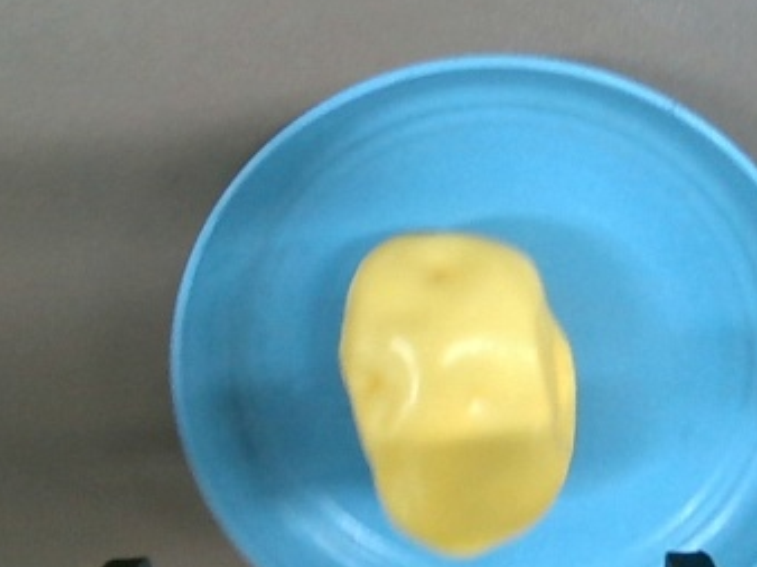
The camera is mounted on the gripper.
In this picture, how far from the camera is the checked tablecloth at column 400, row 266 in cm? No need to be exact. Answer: checked tablecloth not visible
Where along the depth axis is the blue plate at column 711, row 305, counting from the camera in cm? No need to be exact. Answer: 26 cm
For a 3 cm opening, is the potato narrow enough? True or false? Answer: false
